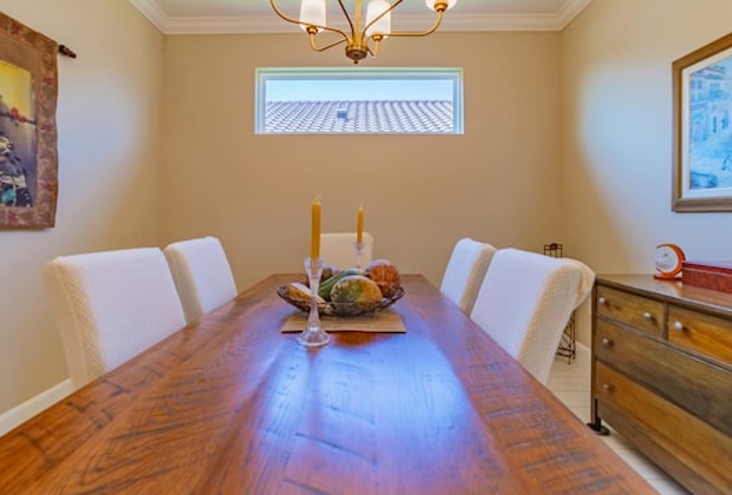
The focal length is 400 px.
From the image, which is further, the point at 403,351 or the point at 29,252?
the point at 29,252

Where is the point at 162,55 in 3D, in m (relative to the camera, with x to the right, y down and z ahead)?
(-1.63, -1.53, 3.06)

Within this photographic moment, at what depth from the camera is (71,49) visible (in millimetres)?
2123

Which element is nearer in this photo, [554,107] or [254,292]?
[254,292]

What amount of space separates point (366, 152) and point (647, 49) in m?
1.84

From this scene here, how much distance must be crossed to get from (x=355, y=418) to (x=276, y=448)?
13 cm

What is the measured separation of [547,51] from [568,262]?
2.84 metres

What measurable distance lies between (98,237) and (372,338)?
217cm

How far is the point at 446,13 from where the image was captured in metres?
2.96

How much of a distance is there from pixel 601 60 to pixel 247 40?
101 inches

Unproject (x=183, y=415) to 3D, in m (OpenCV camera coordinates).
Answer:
(-0.28, 0.26, 0.62)

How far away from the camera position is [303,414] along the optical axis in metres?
0.62

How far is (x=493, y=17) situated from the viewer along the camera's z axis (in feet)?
9.86

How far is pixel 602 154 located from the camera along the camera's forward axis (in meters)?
2.62

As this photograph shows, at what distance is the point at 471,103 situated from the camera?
10.2 ft

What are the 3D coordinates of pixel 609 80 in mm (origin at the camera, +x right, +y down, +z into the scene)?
(1563, -1072, 2528)

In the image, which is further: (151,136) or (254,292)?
(151,136)

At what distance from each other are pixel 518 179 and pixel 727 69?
150 cm

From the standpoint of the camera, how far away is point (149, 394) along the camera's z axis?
688mm

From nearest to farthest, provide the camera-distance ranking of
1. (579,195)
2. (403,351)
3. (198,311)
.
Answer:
(403,351)
(198,311)
(579,195)

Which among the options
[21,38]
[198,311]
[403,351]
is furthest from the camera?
[21,38]

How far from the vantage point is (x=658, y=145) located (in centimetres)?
213

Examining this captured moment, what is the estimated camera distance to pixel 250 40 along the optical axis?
306 cm
